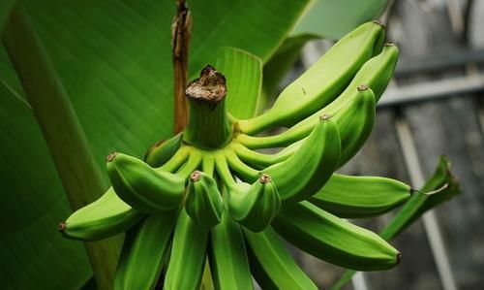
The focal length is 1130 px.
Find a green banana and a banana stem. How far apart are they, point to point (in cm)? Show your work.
Green banana: at (351, 92), depth ~ 101.6 cm
Banana stem: at (207, 112), depth ~ 97.1 cm
Offset across the image ~ 13.0 cm
Depth offset = 101.6 - 97.1 = 4.5 cm
Straight-line distance = sqrt(offset across the image**2 + depth offset**2) = sqrt(13.0**2 + 4.5**2) = 13.8 cm
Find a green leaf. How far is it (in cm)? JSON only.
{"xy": [241, 80], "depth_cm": 112.5}
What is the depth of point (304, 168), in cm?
89.8
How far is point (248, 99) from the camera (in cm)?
111.7
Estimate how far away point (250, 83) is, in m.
1.124
